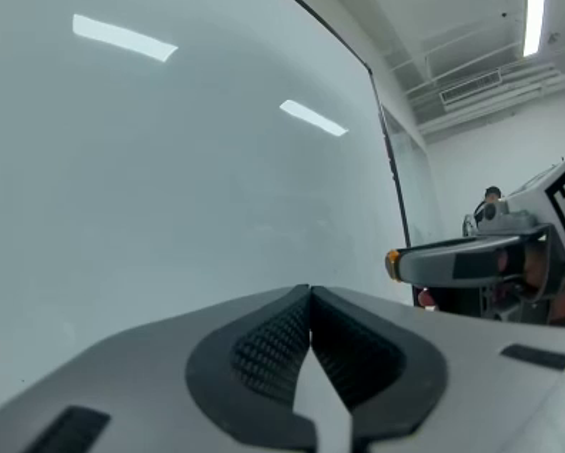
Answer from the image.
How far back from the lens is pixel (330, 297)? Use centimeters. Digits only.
10.3
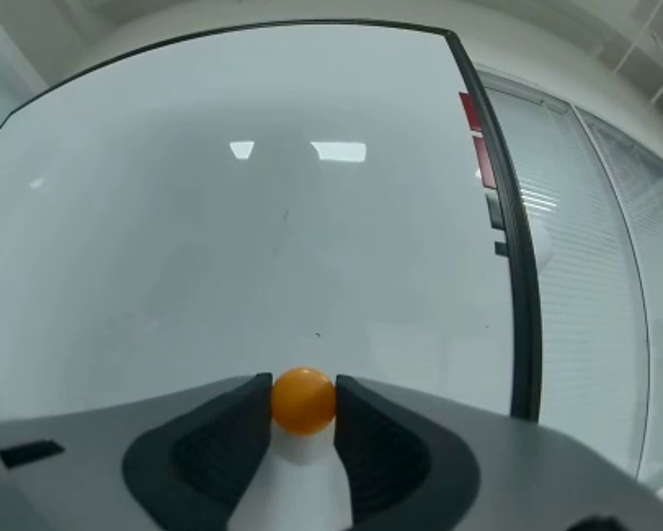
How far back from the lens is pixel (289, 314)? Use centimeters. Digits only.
13.7
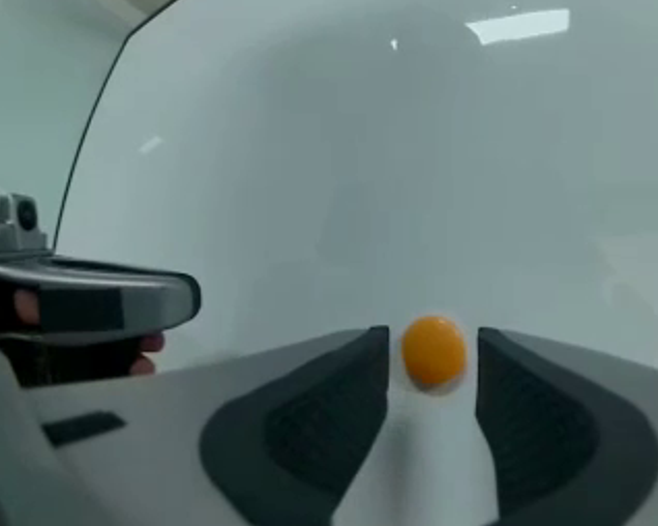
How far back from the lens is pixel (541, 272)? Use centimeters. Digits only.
12.1
